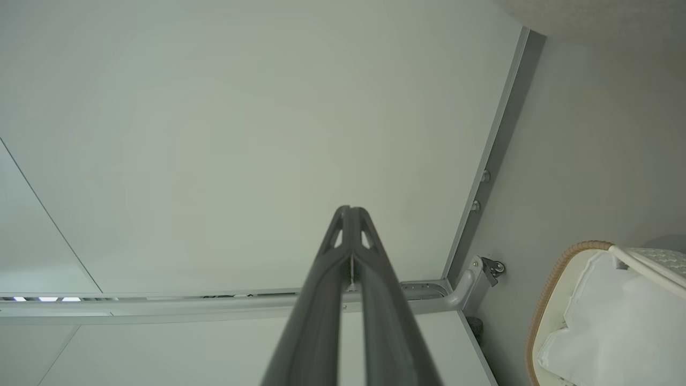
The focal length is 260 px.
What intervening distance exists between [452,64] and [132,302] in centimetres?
105.4

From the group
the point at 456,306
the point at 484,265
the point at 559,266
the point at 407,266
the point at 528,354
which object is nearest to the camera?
the point at 559,266

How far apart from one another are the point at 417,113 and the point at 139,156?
631 millimetres

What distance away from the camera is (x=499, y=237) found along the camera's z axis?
727mm

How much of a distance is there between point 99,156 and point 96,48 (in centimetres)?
22.9

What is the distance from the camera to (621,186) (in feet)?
1.35

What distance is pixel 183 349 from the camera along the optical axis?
65.9cm

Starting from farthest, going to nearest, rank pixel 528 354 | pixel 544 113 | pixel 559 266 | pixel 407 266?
pixel 407 266, pixel 544 113, pixel 528 354, pixel 559 266

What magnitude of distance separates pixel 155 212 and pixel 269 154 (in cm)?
33.2

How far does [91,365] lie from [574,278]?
1.03 metres

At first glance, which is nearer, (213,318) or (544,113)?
(544,113)

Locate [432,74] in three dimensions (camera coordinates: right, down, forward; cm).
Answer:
(19.2, -25.2, 55.8)

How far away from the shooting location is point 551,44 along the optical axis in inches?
21.12

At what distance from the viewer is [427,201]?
2.410 ft

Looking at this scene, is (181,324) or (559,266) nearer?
(559,266)

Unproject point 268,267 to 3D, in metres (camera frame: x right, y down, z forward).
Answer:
(-0.222, 0.228, 0.789)

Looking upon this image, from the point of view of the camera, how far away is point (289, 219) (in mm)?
711

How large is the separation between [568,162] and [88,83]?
3.119 feet

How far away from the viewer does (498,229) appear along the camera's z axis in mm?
726

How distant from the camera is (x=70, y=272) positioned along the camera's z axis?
711 mm

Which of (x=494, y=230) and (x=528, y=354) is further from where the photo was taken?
(x=494, y=230)

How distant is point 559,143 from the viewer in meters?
0.53

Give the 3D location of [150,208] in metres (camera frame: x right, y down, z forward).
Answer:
(-0.478, 0.042, 0.642)
